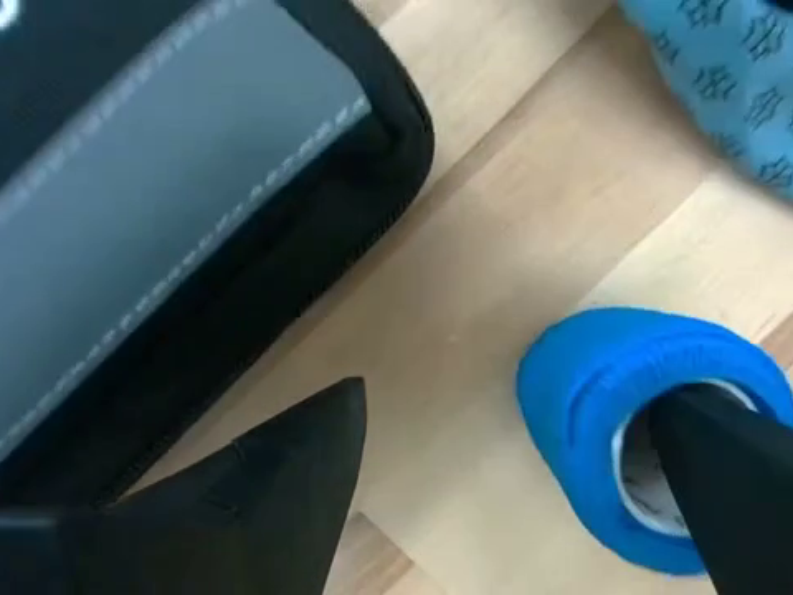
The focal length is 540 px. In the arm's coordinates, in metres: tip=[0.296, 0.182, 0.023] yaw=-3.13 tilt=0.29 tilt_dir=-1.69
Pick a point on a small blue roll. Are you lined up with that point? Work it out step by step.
Small blue roll: pixel (582, 414)
Going straight down, the gripper lands at: (497, 365)
Offset right in the picture ≈ 0.010 m
Offset up in the picture ≈ 0.000 m
Picture right, in the arm's axes = (cos(yaw), sin(yaw)) = (cos(-3.13), sin(-3.13)) = (-1.000, -0.012)
Picture up, in the arm's axes = (-sin(yaw), cos(yaw)) = (0.012, -1.000)
Move = offset right × picture right + offset up × picture up = 0.010 × (-1.000, -0.012) + 0.000 × (0.012, -1.000) = (-0.010, 0.000) m
Target = tip + move = (0.296, 0.182) + (-0.010, 0.000) = (0.286, 0.182) m
Length of the move = √((-0.010)² + 0.000²) = 0.010 m
Lined up (within 0.02 m)? 0.010 < 0.02, so yes
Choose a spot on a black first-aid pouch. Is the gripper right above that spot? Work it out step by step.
Black first-aid pouch: pixel (146, 182)
Going straight down, the gripper lands at: (497, 365)
Offset right in the picture ≈ -0.056 m
Offset up in the picture ≈ 0.039 m
Picture right, in the arm's axes = (cos(yaw), sin(yaw)) = (cos(-3.13), sin(-3.13)) = (-1.000, -0.012)
Picture up, in the arm's axes = (-sin(yaw), cos(yaw)) = (0.012, -1.000)
Move = offset right × picture right + offset up × picture up = -0.056 × (-1.000, -0.012) + 0.039 × (0.012, -1.000) = (0.056, -0.038) m
Target = tip + move = (0.296, 0.182) + (0.056, -0.038) = (0.352, 0.144) m
Length of the move = √(0.056² + (-0.038)²) = 0.068 m
Lined up (within 0.02 m)? 0.068 ≥ 0.02, so no
